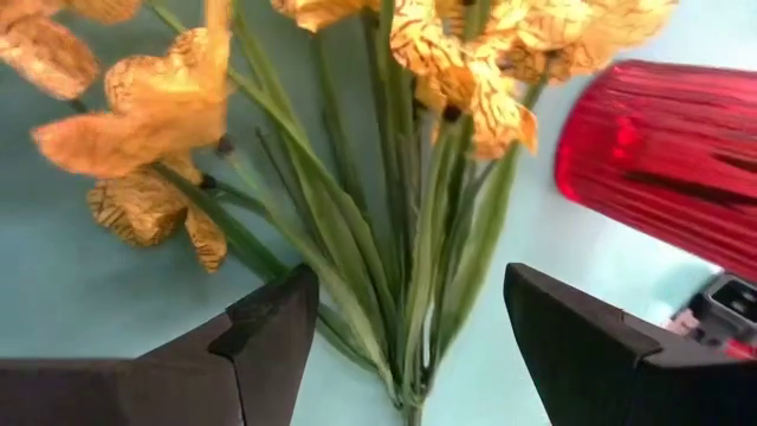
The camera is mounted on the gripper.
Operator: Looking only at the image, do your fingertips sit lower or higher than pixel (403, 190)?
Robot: lower
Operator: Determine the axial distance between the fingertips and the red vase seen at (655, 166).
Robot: 0.026 m
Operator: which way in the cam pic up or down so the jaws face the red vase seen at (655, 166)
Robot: up
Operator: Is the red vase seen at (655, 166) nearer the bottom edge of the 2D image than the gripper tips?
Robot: no
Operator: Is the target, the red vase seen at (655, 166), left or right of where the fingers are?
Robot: right
